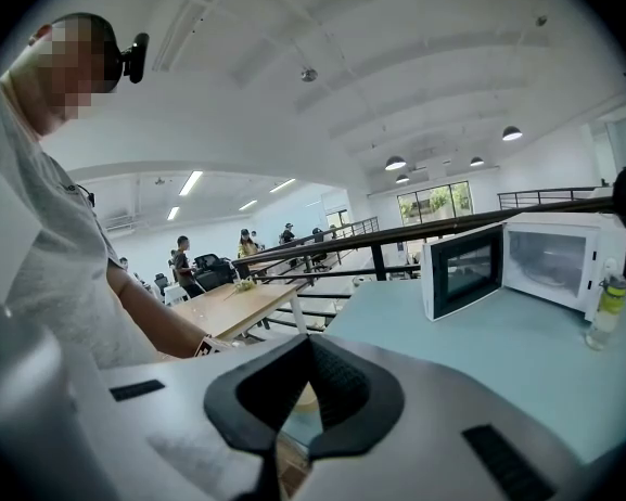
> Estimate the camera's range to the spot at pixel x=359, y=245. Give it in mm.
958
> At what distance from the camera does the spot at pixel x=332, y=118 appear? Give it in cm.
300.4
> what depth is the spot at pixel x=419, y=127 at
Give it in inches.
130.5
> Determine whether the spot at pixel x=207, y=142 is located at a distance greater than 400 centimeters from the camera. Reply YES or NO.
NO
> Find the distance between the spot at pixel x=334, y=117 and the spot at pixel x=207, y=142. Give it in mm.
2758
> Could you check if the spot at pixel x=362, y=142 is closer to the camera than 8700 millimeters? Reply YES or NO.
YES
